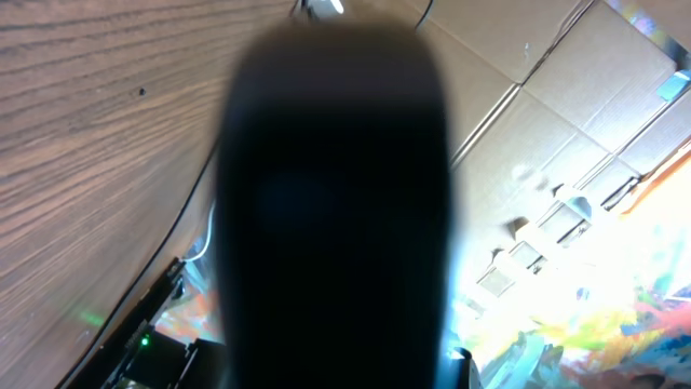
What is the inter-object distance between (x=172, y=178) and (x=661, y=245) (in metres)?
1.239

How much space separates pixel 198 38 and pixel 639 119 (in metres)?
0.993

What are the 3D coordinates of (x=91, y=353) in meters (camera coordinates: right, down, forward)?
(-0.279, 0.173, 0.379)

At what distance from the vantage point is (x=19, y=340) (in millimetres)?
207

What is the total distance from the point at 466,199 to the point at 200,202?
0.708 m

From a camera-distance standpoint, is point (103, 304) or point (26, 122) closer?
point (26, 122)

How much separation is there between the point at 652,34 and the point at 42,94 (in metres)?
1.026

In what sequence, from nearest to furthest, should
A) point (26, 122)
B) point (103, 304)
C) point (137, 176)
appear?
point (26, 122), point (137, 176), point (103, 304)

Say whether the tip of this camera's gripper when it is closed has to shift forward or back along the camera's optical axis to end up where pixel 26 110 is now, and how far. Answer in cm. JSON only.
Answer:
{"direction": "forward", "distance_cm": 2.2}

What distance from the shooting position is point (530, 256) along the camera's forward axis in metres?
1.028

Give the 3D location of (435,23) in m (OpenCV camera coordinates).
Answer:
(0.196, -0.377, 0.766)

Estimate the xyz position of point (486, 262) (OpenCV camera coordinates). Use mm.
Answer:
(421, 200, 1051)

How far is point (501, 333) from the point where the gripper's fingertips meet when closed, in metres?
1.290

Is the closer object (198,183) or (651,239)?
(198,183)

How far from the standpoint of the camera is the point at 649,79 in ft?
2.552

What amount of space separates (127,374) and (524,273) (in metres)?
1.030

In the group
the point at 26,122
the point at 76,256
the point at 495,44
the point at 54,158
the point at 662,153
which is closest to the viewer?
the point at 26,122

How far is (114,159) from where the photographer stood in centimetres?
19.3

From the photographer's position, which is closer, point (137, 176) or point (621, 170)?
point (137, 176)

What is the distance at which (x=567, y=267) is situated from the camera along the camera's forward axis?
3.402 ft

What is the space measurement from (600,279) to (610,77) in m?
0.607

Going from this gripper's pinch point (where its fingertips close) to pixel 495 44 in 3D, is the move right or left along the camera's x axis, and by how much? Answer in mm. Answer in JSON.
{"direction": "right", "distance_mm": 331}

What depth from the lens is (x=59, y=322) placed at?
248 mm

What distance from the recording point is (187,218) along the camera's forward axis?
46.6 cm

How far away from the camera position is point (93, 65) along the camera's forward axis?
0.135 meters

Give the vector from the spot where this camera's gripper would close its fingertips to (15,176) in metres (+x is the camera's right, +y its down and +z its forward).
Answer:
(-0.122, -0.041, 0.034)

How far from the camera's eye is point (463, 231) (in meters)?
1.008
